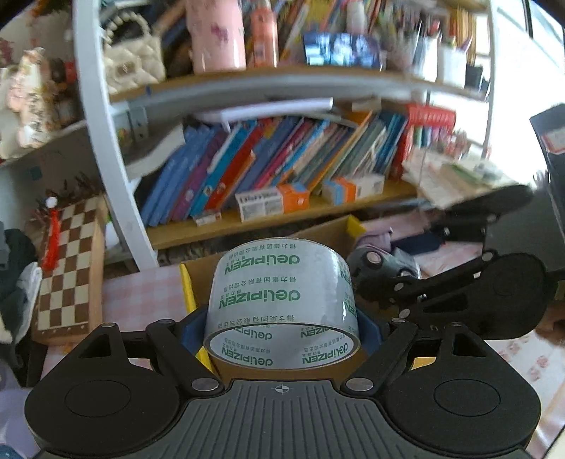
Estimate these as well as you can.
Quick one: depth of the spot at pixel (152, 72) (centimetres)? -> Roughly 30.9 cm.
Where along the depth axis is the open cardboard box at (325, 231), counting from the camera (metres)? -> Looks like 0.351 m.
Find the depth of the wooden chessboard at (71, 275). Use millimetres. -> 328 mm from the camera.
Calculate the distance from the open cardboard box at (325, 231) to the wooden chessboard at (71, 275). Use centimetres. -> I'd say 41.3 cm.
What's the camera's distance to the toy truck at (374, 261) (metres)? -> About 0.182 m from the camera.
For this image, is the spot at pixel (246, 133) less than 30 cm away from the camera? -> No
